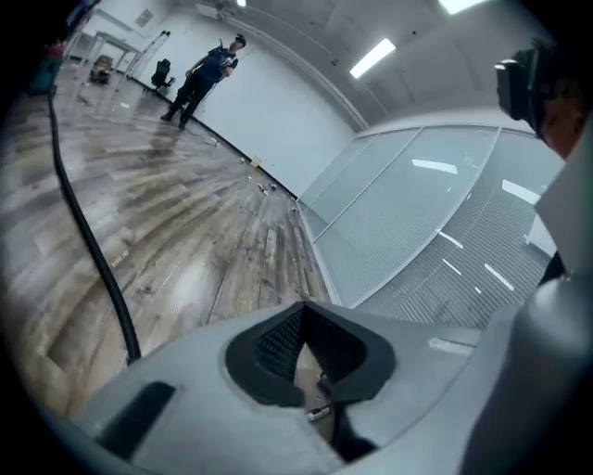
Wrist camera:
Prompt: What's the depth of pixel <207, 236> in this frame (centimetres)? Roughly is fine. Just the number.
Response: 68

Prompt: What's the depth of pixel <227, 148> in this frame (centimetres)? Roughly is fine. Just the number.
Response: 267

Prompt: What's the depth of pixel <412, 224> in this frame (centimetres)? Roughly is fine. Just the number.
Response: 94

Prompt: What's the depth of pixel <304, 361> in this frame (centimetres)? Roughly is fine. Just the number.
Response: 52

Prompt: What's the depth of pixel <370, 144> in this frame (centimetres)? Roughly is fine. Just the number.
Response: 231

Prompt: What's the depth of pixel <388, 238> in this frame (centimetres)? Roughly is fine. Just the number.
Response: 106

